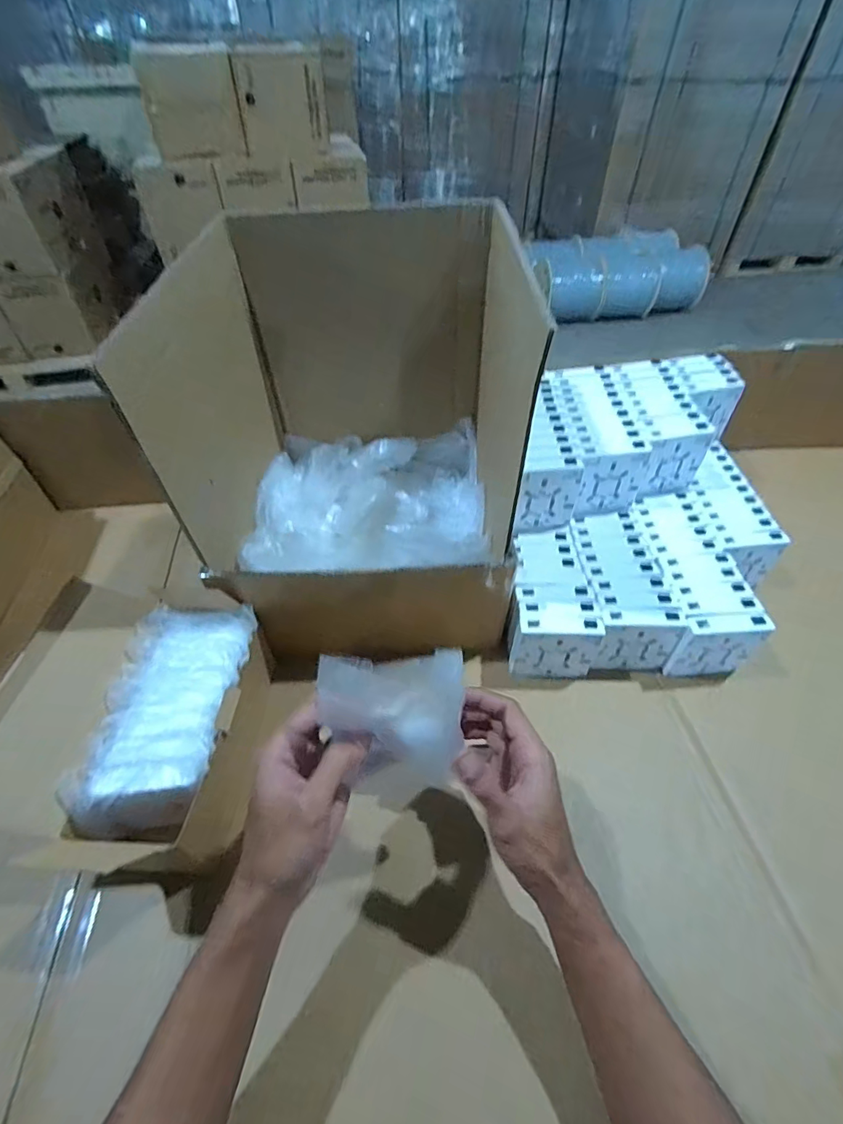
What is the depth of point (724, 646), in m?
0.511
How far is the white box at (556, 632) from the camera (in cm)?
54.2
